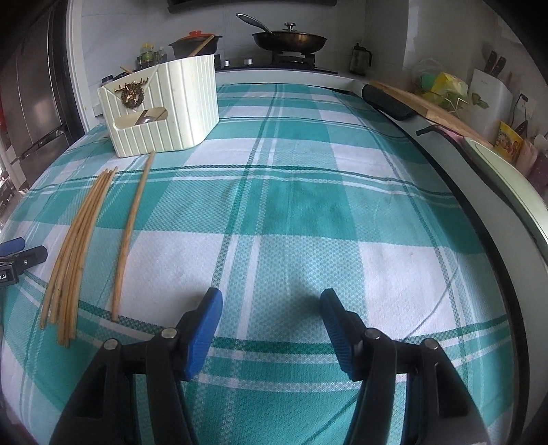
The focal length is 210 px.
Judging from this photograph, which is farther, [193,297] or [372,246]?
[372,246]

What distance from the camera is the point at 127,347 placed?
2.48 inches

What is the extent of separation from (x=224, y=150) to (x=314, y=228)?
0.159m

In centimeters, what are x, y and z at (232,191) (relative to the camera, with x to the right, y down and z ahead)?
(-3.5, -4.1, 18.8)

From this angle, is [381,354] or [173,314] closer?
[381,354]

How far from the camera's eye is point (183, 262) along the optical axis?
0.139 m

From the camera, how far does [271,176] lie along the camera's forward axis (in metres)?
0.204

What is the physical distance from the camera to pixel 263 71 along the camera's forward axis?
0.524 m

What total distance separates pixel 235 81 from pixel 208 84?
43.0 cm

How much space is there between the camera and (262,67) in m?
0.586

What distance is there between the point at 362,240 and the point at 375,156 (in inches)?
6.32

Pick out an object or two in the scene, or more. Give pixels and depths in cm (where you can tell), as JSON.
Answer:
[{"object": "single chopstick", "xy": [126, 232], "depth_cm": 15.3}, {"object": "lidded frying pan", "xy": [289, 39]}, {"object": "dark pot", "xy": [195, 43]}, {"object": "holder", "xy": [164, 110], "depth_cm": 20.3}, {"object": "wooden board", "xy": [428, 106]}]

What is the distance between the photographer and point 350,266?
137mm

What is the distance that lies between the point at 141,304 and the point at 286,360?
0.098m

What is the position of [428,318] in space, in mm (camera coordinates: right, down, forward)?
(109, 57, 107)

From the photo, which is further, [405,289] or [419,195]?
[419,195]

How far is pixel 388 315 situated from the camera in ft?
0.370

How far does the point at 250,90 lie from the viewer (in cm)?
49.2
